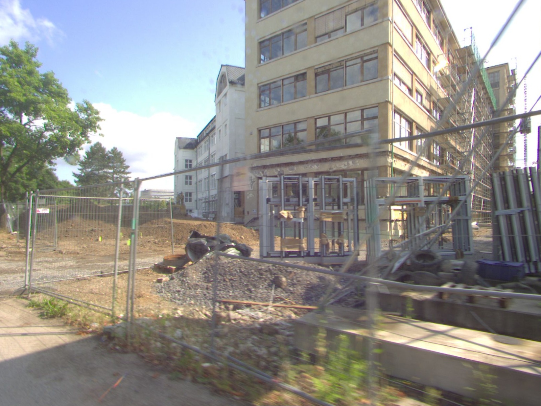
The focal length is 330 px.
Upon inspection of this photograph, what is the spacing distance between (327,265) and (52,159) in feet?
62.9

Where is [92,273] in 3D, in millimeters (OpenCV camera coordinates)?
(-4888, 1860, 9157)

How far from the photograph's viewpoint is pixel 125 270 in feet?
28.6

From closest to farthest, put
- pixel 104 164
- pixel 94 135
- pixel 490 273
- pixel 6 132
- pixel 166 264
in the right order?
pixel 490 273 < pixel 166 264 < pixel 6 132 < pixel 94 135 < pixel 104 164

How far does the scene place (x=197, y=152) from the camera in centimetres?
8034

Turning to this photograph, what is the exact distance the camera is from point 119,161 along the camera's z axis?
80593 millimetres

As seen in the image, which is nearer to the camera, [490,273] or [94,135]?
[490,273]

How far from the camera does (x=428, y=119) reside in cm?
324

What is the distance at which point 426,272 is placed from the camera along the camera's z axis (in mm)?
5534

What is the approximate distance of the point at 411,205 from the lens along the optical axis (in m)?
8.95

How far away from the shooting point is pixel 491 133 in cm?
6162

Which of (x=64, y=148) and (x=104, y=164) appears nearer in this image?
(x=64, y=148)

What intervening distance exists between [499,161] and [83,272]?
7180 centimetres

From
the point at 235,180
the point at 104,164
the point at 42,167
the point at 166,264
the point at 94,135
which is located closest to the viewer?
the point at 166,264

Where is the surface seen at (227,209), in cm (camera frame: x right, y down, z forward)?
(-547, 85, 4255)

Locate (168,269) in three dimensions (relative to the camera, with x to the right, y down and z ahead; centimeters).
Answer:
(-270, 170, 882)

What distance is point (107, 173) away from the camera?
77925mm

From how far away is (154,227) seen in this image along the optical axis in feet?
65.6

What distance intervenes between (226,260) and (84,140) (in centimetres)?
2006

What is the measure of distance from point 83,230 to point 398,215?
21.1 meters

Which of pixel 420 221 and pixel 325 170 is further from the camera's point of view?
pixel 325 170

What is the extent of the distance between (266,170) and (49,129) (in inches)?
620

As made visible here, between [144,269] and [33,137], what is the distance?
23043 millimetres
